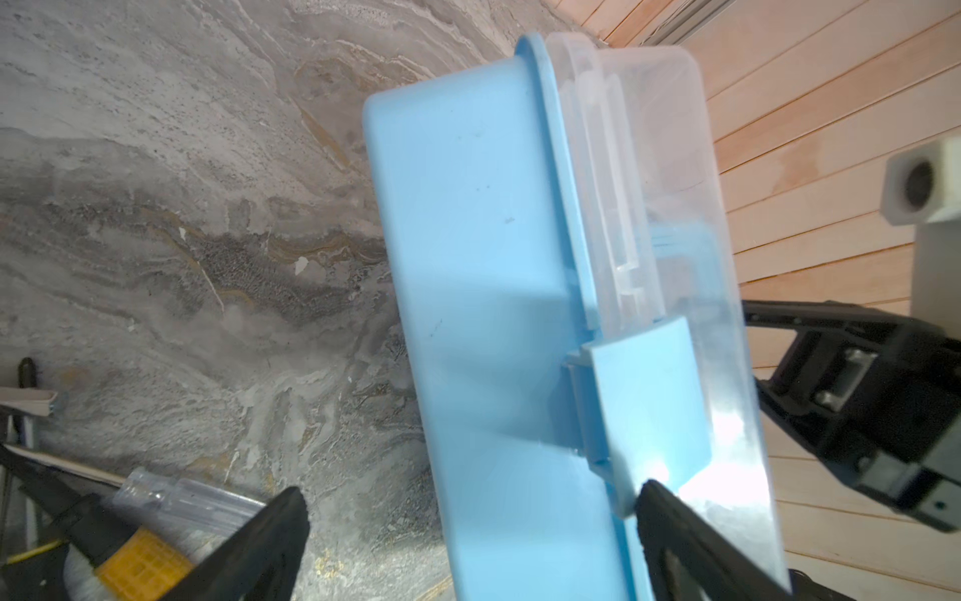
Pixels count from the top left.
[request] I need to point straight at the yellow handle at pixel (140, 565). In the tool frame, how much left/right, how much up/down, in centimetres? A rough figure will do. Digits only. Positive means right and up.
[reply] (-15, -7)
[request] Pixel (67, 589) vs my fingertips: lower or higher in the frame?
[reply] lower
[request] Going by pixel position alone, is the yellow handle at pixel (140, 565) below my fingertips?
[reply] yes
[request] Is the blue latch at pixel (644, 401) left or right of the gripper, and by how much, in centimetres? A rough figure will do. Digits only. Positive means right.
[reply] 6
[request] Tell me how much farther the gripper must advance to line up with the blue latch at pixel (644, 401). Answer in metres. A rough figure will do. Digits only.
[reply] 0.02
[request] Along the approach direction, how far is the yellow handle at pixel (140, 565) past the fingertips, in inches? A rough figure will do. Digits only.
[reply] 1
